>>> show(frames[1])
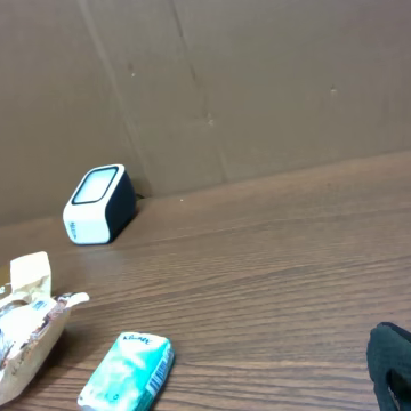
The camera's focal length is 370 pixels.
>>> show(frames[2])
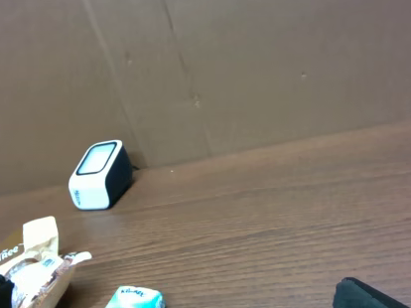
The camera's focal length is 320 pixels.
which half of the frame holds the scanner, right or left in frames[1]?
left
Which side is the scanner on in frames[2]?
left
